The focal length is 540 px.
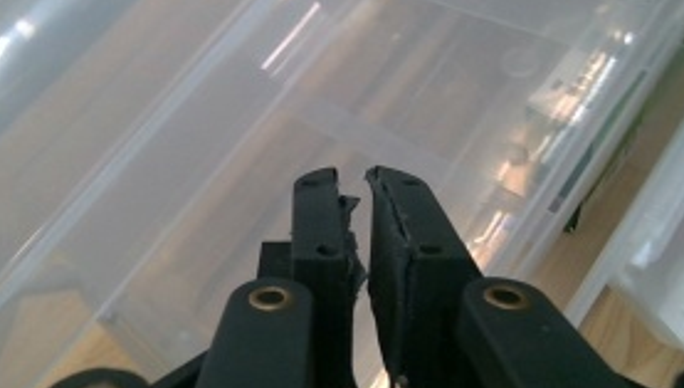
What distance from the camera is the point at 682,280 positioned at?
204mm

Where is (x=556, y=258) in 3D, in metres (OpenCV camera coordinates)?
(0.108, 0.032, 0.280)

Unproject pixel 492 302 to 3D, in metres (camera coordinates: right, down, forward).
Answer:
(0.020, 0.014, 0.073)

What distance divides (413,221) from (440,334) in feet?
0.061

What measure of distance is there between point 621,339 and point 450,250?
0.214 meters

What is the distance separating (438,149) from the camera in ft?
1.024

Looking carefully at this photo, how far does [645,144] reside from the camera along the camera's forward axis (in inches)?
11.56

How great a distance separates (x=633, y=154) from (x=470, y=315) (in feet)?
0.866

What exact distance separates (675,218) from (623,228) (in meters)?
0.015

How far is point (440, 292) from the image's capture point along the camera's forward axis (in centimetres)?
8.0

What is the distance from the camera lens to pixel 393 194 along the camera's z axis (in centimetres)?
10.1

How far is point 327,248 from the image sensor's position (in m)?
0.084

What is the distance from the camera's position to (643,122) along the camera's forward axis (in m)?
0.300

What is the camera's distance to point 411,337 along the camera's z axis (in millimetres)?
82

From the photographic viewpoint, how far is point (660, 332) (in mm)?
202

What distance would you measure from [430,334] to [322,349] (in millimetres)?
17

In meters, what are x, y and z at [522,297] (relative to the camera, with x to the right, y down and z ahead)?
(0.024, 0.014, 0.074)
